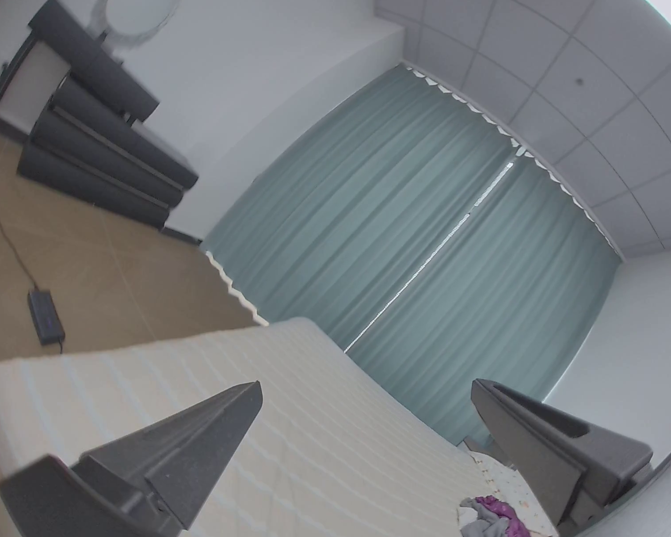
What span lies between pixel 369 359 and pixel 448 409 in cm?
78.2

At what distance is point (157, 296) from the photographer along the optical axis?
3.579 feet

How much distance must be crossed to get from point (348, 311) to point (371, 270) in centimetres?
36.5

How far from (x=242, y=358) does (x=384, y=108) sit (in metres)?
2.391

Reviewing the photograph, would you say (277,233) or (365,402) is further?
(277,233)

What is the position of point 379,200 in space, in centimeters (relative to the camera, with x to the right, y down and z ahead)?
(35.4, -56.5, 183.9)

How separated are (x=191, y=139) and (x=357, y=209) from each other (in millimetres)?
1421

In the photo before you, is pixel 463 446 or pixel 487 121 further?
pixel 487 121

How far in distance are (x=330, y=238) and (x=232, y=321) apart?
978 mm

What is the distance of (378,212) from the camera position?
1.826m

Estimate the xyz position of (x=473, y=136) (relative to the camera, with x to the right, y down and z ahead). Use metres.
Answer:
(1.264, -1.273, 1.760)

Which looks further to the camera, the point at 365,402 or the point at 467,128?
the point at 467,128

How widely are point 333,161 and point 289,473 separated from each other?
2.107m

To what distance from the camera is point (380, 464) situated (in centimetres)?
58.9

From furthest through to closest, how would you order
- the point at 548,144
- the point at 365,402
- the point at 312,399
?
1. the point at 548,144
2. the point at 365,402
3. the point at 312,399

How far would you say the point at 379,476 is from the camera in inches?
20.60

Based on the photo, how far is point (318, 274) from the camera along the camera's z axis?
185.4 cm

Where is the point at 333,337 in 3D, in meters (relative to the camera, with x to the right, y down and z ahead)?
(-0.023, 0.540, 1.761)

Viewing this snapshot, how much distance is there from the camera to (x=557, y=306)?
142.3cm

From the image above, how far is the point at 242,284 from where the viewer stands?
198.3cm

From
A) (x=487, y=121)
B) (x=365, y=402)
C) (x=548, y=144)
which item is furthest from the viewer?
(x=487, y=121)

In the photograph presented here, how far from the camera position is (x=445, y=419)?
1508mm

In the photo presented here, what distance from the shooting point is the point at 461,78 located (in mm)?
1637
